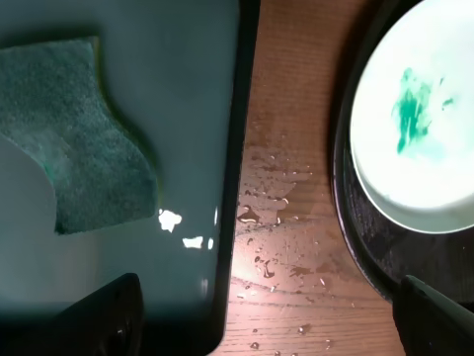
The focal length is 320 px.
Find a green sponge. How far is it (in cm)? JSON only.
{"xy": [35, 80], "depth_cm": 17.7}
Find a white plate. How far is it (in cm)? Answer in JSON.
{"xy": [458, 108], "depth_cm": 25.7}
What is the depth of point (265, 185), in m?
0.251
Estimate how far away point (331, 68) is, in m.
0.235
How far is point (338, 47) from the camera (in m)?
0.232
